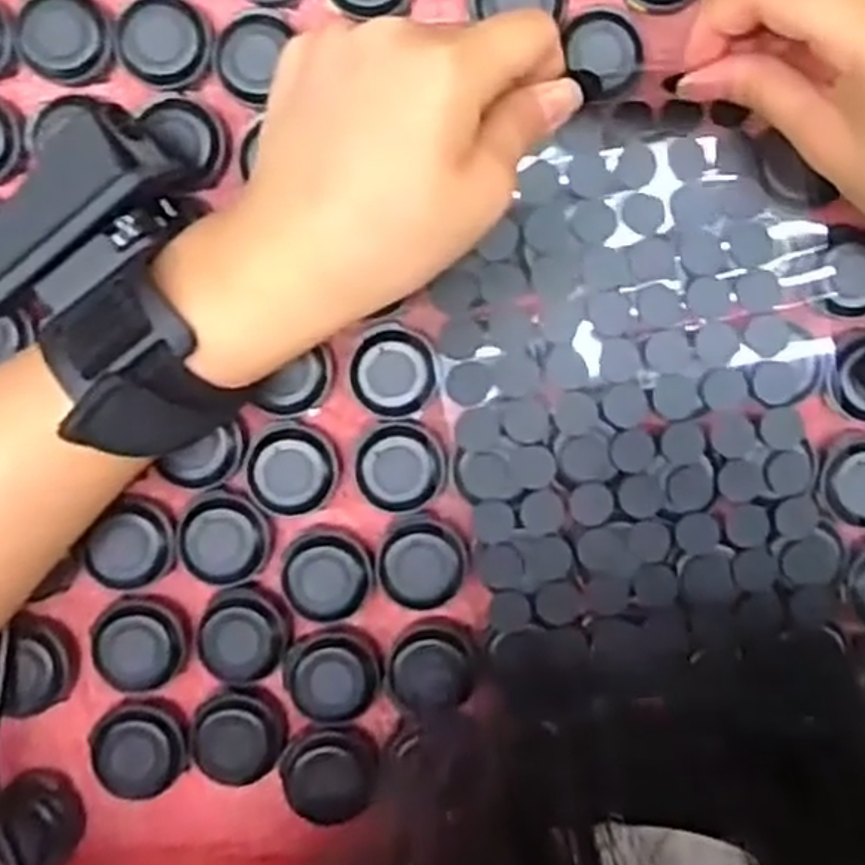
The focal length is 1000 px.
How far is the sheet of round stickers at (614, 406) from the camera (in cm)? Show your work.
Opposite edges: (583, 116), (583, 634)
Actual size ≈ 16.5 cm
Size in pixels = 634 − 116 = 518 px
Distance = focal length × actual size / size in pixels = 1000 × 16.5 / 518 = 31.9 cm
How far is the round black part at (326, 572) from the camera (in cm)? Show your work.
Opposite edges: (282, 578), (370, 578)
Actual size ≈ 2.8 cm
Size in pixels = 370 − 282 = 88 px
Distance = focal length × actual size / size in pixels = 1000 × 2.8 / 88 = 31.8 cm
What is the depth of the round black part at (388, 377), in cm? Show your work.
Opposite edges: (395, 328), (395, 416)
Actual size ≈ 2.8 cm
Size in pixels = 416 − 328 = 88 px
Distance = focal length × actual size / size in pixels = 1000 × 2.8 / 88 = 31.8 cm
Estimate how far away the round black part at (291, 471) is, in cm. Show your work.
Opposite edges: (247, 471), (335, 471)
Actual size ≈ 2.8 cm
Size in pixels = 335 − 247 = 88 px
Distance = focal length × actual size / size in pixels = 1000 × 2.8 / 88 = 31.8 cm
